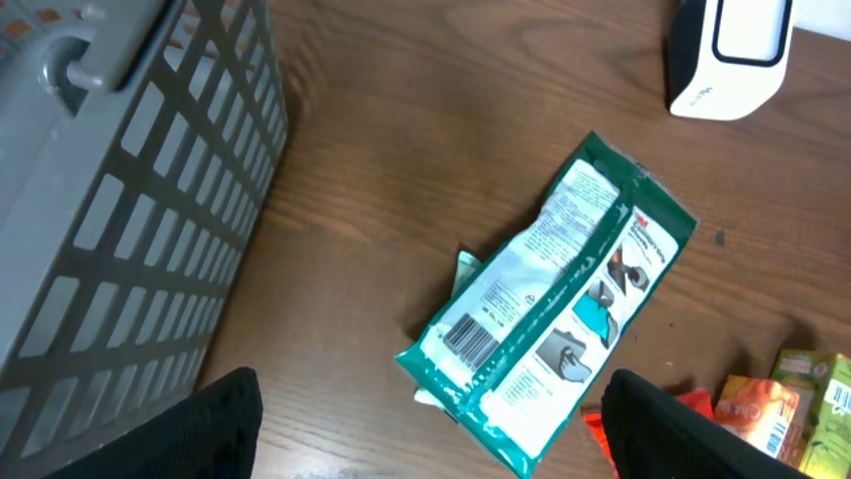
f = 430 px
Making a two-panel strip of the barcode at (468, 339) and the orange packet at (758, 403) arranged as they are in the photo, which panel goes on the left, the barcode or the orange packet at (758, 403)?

the barcode

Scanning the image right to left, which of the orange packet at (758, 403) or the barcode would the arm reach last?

the barcode

